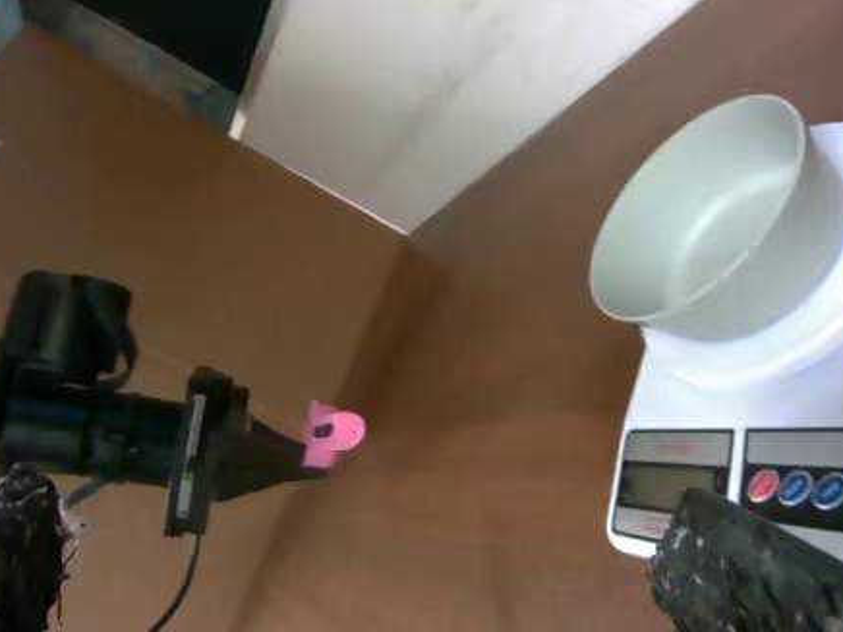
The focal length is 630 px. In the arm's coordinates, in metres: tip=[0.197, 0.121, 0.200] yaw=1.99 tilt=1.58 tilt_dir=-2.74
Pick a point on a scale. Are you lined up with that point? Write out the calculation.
Scale: at (842, 354)
Where the gripper would land, going straight down: below the image
Gap right in the image ≈ 0.052 m
Gap up in the image ≈ 0.149 m
Image right, in the arm's axes = (cos(yaw), sin(yaw)) = (cos(1.99), sin(1.99)) = (-0.407, 0.913)
Image up, in the arm's axes = (-sin(yaw), cos(yaw)) = (-0.913, -0.407)
Move = gap right × image right + gap up × image up = 0.052 × (-0.407, 0.913) + 0.149 × (-0.913, -0.407) = (-0.157, -0.013) m
Goal = tip + move = (0.197, 0.121) + (-0.157, -0.013) = (0.040, 0.108) m
Length of the move = √((-0.157)² + (-0.013)²) = 0.158 m
Lined up (within 0.02 m)? 0.158 ≥ 0.02, so no
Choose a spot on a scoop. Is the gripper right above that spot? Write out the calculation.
Scoop: at (335, 433)
Where the gripper would land, going straight down: below the image
Gap right in the image ≈ -0.170 m
Gap up in the image ≈ 0.267 m
Image right, in the arm's axes = (cos(yaw), sin(yaw)) = (cos(1.99), sin(1.99)) = (-0.407, 0.913)
Image up, in the arm's axes = (-sin(yaw), cos(yaw)) = (-0.913, -0.407)
Move = gap right × image right + gap up × image up = -0.170 × (-0.407, 0.913) + 0.267 × (-0.913, -0.407) = (-0.175, -0.264) m
Goal = tip + move = (0.197, 0.121) + (-0.175, -0.264) = (0.022, -0.143) m
Length of the move = √((-0.175)² + (-0.264)²) = 0.317 m
Lined up (within 0.02 m)? 0.317 ≥ 0.02, so no
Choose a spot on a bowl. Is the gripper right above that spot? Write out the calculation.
Bowl: at (706, 207)
Where the gripper would land, going straight down: below the image
Gap right in the image ≈ 0.072 m
Gap up in the image ≈ 0.256 m
Image right, in the arm's axes = (cos(yaw), sin(yaw)) = (cos(1.99), sin(1.99)) = (-0.407, 0.913)
Image up, in the arm's axes = (-sin(yaw), cos(yaw)) = (-0.913, -0.407)
Move = gap right × image right + gap up × image up = 0.072 × (-0.407, 0.913) + 0.256 × (-0.913, -0.407) = (-0.263, -0.038) m
Goal = tip + move = (0.197, 0.121) + (-0.263, -0.038) = (-0.066, 0.083) m
Length of the move = √((-0.263)² + (-0.038)²) = 0.266 m
Lined up (within 0.02 m)? 0.266 ≥ 0.02, so no
